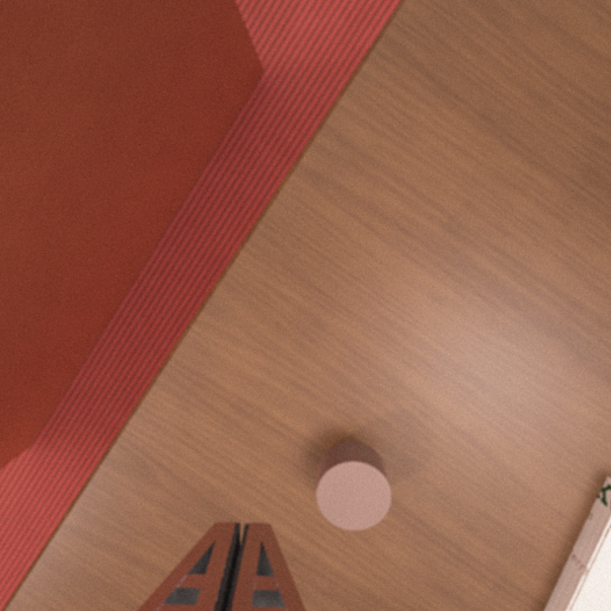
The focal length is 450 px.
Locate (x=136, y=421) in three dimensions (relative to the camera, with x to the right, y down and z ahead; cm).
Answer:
(-7.7, 5.3, 20.7)

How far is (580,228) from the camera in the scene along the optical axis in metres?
0.182

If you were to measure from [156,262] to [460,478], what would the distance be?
1.068 meters

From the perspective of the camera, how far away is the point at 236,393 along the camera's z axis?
0.202 metres

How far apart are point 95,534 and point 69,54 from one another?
0.478 m

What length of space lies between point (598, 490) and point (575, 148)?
0.148 metres

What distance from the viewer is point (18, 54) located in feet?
1.348

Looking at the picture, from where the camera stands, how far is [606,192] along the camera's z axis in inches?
7.06

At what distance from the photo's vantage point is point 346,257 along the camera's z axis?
0.619ft

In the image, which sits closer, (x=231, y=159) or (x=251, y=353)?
(x=251, y=353)

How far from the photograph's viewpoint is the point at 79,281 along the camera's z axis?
2.821ft

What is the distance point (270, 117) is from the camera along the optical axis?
1.075 metres

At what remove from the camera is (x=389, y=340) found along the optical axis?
194mm

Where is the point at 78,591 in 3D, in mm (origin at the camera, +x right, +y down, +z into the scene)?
(-111, 139, 224)

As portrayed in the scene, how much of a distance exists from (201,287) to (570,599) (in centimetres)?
104.7

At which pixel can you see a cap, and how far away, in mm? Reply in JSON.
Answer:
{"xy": [352, 486], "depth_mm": 188}

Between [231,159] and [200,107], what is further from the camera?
[231,159]
